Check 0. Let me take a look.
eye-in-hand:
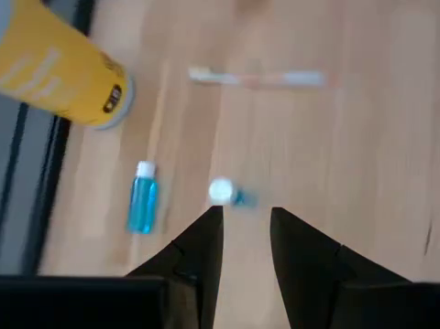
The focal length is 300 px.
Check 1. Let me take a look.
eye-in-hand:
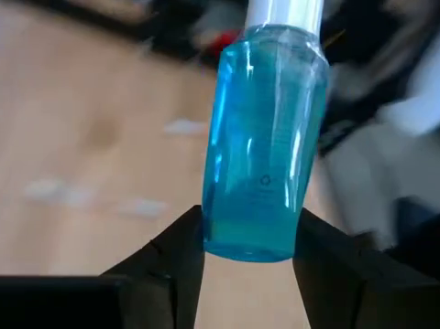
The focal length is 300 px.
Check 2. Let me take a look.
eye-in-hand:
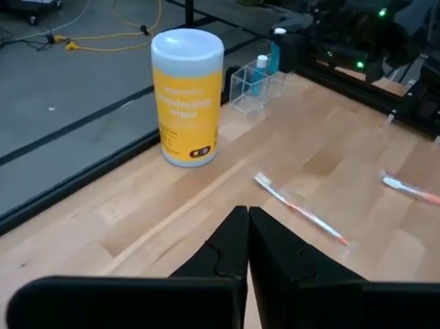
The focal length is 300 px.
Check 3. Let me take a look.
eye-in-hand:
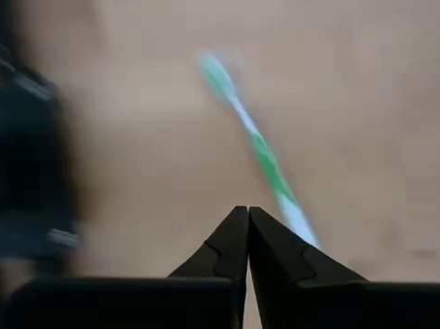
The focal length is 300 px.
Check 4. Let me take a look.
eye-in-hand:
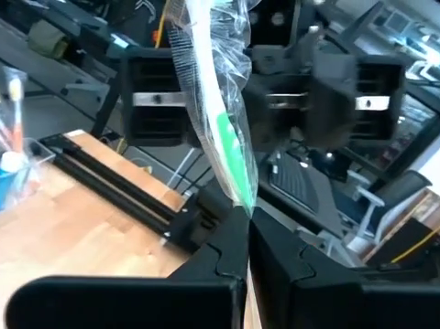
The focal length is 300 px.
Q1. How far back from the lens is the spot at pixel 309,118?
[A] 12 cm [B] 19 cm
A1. [B] 19 cm

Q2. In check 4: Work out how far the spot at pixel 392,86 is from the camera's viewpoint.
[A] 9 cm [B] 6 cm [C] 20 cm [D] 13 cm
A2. [C] 20 cm

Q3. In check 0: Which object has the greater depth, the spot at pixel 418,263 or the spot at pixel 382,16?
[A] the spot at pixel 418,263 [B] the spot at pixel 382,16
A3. [B] the spot at pixel 382,16

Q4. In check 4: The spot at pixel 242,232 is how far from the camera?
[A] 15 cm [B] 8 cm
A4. [B] 8 cm

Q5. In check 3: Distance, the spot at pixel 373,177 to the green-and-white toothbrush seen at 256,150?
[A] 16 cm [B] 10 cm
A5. [B] 10 cm

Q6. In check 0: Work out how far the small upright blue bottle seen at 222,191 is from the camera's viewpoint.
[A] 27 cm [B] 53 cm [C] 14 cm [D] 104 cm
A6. [A] 27 cm

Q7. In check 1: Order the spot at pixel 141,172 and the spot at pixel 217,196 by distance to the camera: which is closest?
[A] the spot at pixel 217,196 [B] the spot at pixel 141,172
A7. [A] the spot at pixel 217,196

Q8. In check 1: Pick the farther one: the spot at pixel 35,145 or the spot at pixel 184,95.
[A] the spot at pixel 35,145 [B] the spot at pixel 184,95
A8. [B] the spot at pixel 184,95

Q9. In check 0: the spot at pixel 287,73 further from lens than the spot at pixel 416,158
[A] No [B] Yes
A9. [B] Yes

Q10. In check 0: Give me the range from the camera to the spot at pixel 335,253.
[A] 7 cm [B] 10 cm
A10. [A] 7 cm

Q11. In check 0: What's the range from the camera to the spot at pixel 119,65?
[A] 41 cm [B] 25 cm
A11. [A] 41 cm

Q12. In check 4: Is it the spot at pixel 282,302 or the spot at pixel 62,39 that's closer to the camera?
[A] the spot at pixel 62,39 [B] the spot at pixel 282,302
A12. [B] the spot at pixel 282,302

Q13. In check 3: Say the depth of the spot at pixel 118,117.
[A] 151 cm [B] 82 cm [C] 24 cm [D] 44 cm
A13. [C] 24 cm

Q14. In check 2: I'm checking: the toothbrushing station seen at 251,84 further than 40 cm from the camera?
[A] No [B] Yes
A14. [B] Yes

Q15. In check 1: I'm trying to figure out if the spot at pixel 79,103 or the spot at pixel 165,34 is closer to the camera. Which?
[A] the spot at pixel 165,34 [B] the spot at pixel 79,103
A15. [B] the spot at pixel 79,103

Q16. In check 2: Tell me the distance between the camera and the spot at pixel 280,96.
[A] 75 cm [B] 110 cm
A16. [A] 75 cm

